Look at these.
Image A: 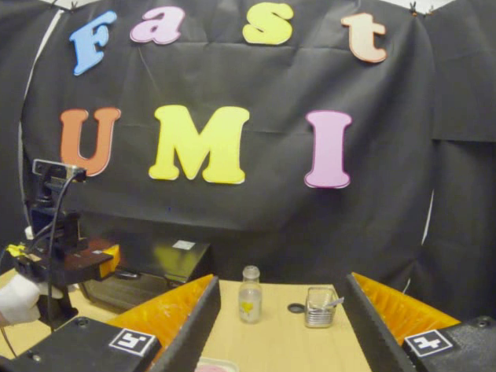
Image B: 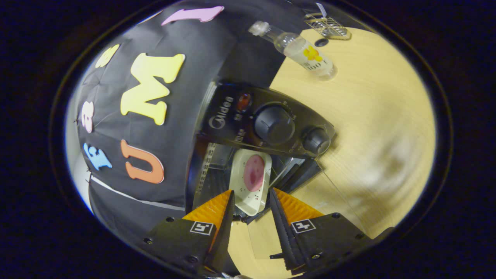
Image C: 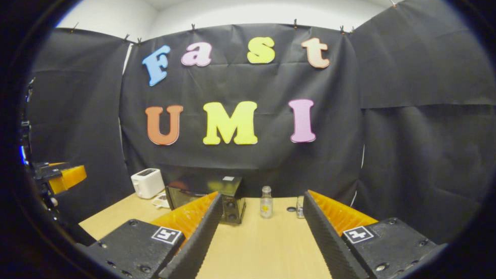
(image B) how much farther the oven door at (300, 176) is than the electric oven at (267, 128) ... 0.102 m
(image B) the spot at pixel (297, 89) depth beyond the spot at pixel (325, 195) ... 0.125 m
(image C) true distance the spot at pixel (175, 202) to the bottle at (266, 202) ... 0.425 m
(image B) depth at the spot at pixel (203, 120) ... 0.080 m
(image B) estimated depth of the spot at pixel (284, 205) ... 0.097 m
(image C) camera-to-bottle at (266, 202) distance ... 0.684 m
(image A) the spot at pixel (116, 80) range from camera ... 0.831 m
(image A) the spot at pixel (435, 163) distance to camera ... 0.807 m
